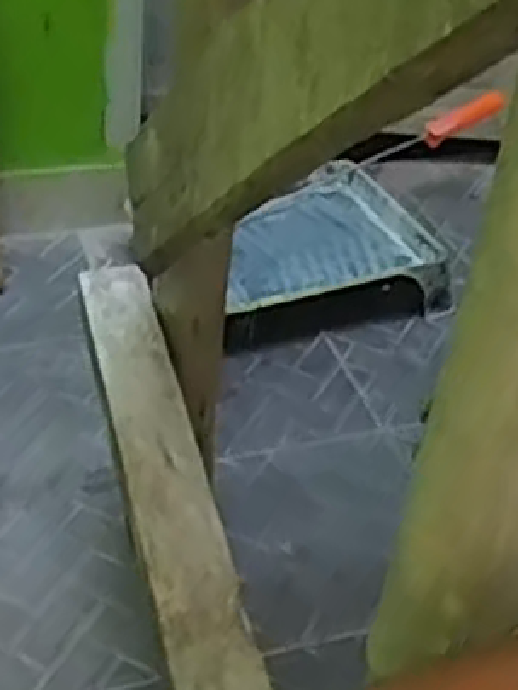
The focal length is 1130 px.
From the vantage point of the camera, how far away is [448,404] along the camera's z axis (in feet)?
1.296

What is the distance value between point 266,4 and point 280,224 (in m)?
0.992

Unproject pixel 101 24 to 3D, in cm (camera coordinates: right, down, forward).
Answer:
(-19.3, -39.3, 136.7)

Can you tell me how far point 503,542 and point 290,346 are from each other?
3.047 ft

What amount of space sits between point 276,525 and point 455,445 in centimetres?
75.4

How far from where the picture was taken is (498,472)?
1.265 ft

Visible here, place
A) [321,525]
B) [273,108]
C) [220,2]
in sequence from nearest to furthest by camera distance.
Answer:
[273,108] < [220,2] < [321,525]

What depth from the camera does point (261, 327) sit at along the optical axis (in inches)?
52.40

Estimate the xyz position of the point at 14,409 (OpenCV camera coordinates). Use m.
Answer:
(-0.264, 0.070, 1.216)

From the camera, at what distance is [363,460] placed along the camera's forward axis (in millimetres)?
1212

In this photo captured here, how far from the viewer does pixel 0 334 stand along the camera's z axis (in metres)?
1.338

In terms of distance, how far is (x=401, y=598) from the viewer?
0.459 metres

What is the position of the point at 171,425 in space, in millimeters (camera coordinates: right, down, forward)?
(-63, 58, 814)

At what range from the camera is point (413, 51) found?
1.163 feet

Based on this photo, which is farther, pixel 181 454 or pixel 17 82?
pixel 17 82

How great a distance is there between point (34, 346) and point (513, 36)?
1057 mm

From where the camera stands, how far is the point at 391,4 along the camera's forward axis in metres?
0.365

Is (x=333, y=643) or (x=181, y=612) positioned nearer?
(x=181, y=612)

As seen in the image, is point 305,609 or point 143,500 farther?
point 305,609

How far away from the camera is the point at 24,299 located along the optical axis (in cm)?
138.5

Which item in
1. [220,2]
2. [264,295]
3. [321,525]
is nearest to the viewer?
[220,2]

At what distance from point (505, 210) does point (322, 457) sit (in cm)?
88.3

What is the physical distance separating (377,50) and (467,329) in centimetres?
9.9
